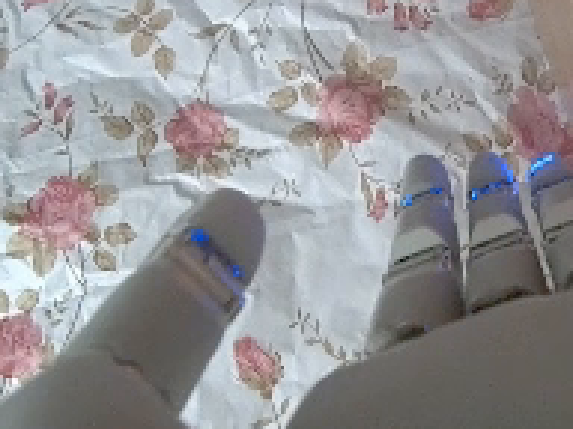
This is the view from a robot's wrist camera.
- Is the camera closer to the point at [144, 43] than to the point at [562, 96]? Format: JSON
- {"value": false}
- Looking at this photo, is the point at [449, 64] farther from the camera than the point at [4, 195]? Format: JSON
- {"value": false}
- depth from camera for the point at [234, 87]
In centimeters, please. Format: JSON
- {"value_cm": 57.0}
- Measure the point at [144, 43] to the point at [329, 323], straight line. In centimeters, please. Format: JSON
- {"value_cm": 26.1}
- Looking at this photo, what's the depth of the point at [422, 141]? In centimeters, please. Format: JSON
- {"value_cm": 53.0}
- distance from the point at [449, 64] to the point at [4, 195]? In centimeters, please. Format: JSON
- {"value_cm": 36.3}
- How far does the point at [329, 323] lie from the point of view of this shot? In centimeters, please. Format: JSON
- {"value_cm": 54.0}
